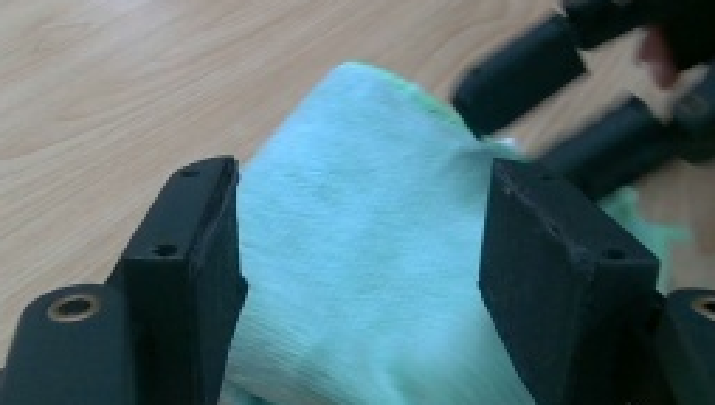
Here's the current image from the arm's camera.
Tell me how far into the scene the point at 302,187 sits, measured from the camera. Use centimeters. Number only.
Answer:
18.4
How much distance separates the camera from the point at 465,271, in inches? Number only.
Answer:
6.8
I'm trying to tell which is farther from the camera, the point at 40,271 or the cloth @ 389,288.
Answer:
point at 40,271
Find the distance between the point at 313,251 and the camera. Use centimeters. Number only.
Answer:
17.1
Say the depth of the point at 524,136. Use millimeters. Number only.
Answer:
254
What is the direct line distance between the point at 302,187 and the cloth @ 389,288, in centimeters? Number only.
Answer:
4.2
